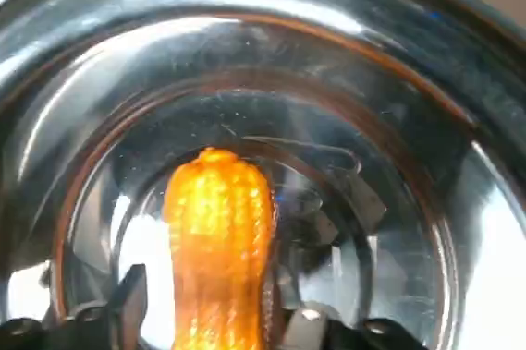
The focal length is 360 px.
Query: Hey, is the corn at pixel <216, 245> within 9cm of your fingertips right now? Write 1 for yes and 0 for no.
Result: 1
